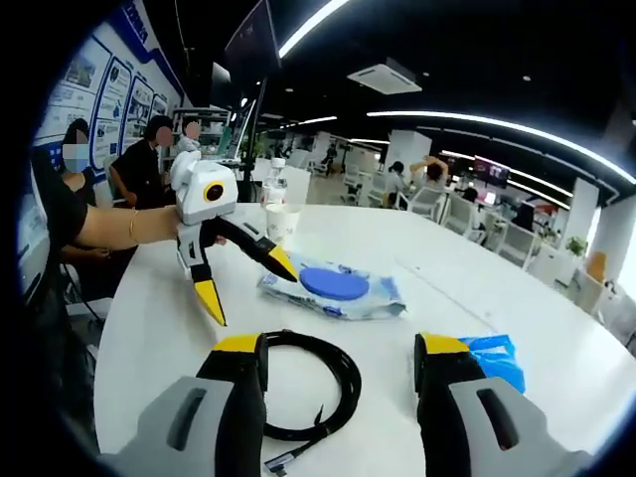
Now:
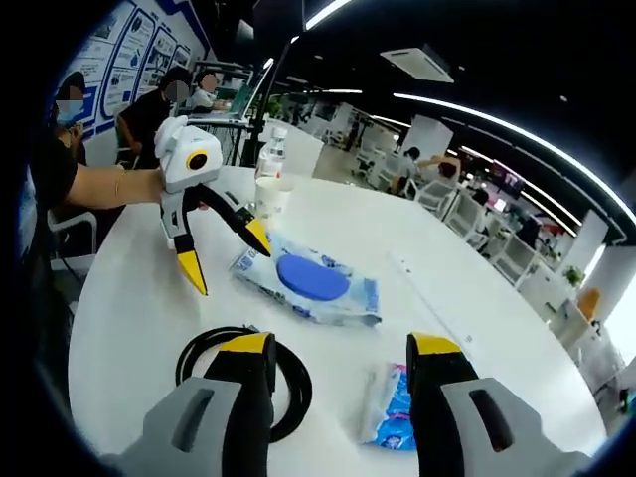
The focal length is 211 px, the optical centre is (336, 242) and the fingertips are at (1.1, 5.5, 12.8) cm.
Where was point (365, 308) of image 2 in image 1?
[388, 299]
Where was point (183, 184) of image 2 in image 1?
[200, 216]
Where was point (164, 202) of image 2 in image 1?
[181, 233]
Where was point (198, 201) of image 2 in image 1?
[215, 235]
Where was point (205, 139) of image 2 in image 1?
[220, 170]
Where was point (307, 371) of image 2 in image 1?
[352, 362]
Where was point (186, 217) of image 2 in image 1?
[203, 249]
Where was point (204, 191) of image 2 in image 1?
[221, 224]
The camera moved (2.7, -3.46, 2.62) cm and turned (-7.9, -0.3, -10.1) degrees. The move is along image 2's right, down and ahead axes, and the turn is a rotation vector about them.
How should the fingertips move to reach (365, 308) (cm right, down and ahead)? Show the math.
Same point in image 1: (388, 299)
Lens distortion: small
With the camera's turn undone = (388, 299) rotated by (7.9, 0.3, 10.1) degrees = (380, 277)
Parallax in y = 277 - 308 = -31 px
Pixels from centre = 277 - 242 = 35 px
Depth = (focal length * move down - pixels from centre * move ahead) / parallax = (211 * (-3.46) - 35 * 2.62) / (-31) = (-730.06 - 91.7) / (-31) = -821.76 / (-31) = 26.5 cm
Right of the camera ~ 3.8 cm
Down from the camera ~ 8.7 cm
From the fingertips = (right, down, depth) - fingertips = (3.8, 8.7, 26.5) - (1.1, 5.5, 12.8) = (2.7, 3.2, 13.7) cm
Between the fingers? no
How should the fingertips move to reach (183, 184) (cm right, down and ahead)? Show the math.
Same point in image 1: (200, 216)
Lens distortion: too large to triangulate
Estimated depth ~ 18.3 cm
Right of the camera ~ -17.1 cm
Down from the camera ~ -6.5 cm
From the fingertips = (right, down, depth) - fingertips = (-17.1, -6.5, 18.3) - (1.1, 5.5, 12.8) = (-18.2, -12.0, 5.5) cm
Between the fingers? no
